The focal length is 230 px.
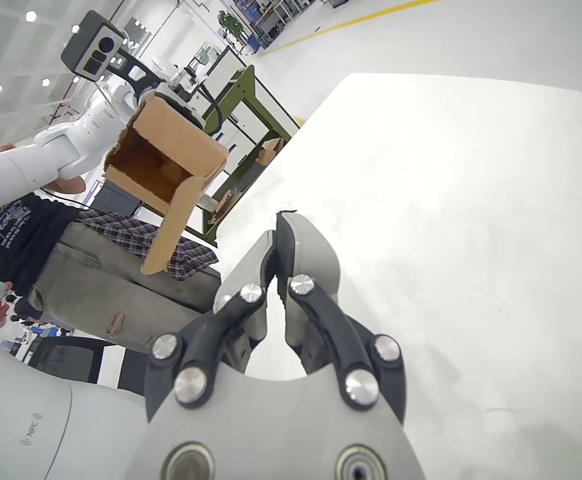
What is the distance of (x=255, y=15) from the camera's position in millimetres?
3782

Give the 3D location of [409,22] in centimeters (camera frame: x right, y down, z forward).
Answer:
(84.0, -153.3, 143.4)

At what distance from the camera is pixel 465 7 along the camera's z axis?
1.112 metres

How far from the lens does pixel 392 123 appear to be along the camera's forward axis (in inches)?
14.89

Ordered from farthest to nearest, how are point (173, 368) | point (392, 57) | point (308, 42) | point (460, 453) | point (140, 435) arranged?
point (308, 42), point (392, 57), point (140, 435), point (460, 453), point (173, 368)

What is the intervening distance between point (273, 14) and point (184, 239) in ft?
16.708

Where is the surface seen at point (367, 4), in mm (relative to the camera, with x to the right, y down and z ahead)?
(786, -2411, 2074)

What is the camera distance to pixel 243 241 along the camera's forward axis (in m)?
0.562

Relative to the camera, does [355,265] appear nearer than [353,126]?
Yes

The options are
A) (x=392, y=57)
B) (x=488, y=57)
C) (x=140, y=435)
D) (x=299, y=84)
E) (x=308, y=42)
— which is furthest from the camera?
(x=308, y=42)

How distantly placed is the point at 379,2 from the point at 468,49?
1.634 metres

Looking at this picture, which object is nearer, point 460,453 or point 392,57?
point 460,453

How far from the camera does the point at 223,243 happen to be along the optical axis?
0.637m

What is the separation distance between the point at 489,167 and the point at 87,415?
631mm

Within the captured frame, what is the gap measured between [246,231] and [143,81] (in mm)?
360

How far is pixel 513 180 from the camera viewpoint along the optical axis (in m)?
0.222

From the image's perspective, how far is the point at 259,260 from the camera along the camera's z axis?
103 mm

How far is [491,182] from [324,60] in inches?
102.98

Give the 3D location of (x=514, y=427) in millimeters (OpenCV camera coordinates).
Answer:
(165, 139, 153)

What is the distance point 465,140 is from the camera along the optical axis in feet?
0.906

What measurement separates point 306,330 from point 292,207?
406 millimetres

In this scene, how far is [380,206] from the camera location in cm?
32.7
